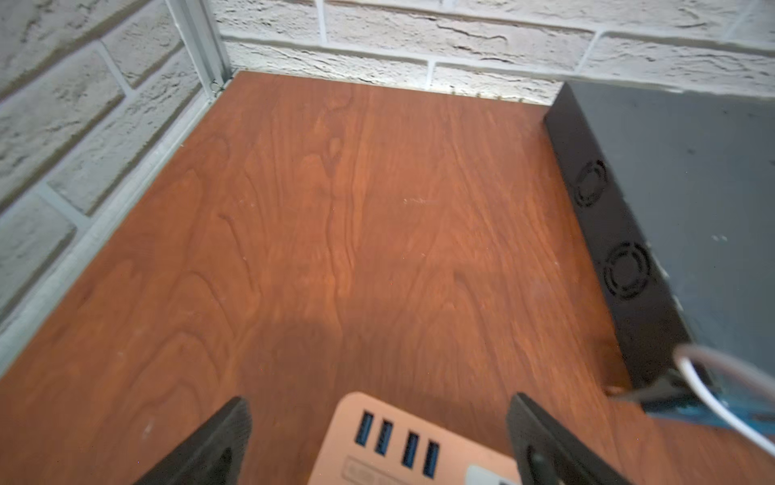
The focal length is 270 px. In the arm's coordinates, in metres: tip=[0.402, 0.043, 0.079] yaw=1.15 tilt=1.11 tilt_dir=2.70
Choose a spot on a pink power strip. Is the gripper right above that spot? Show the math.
Pink power strip: at (398, 441)
Going straight down, the gripper lands at: (379, 417)
Gap right in the picture ≈ 0.008 m
Gap up in the picture ≈ -0.008 m
Picture right, in the arm's axes = (cos(yaw), sin(yaw)) = (cos(1.15), sin(1.15)) = (0.408, 0.913)
Picture up, in the arm's axes = (-sin(yaw), cos(yaw)) = (-0.913, 0.408)
Move = gap right × picture right + gap up × picture up = 0.008 × (0.408, 0.913) + (-0.008) × (-0.913, 0.408) = (0.011, 0.004) m
Goal = tip + move = (0.402, 0.043) + (0.011, 0.004) = (0.413, 0.047) m
Distance to move = √(0.011² + 0.004²) = 0.012 m
Lined up (within 0.02 m)? 0.012 < 0.02, so yes
